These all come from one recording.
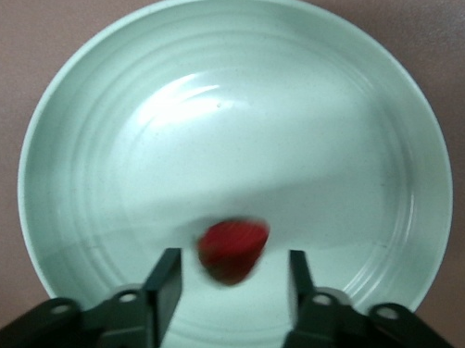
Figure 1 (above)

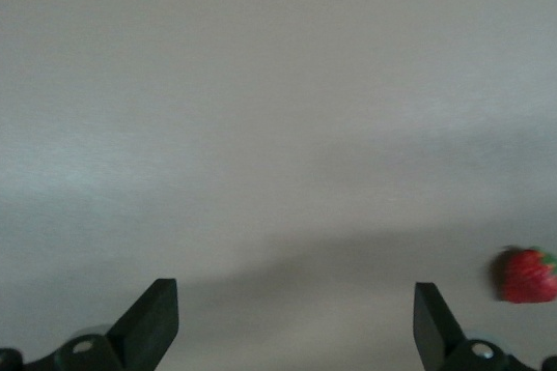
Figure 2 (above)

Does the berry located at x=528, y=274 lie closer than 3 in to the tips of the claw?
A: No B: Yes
A: No

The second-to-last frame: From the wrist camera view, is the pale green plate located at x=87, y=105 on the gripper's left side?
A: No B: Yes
B: Yes

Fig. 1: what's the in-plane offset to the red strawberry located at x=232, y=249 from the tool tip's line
Left 0.1 in and up 0.4 in.

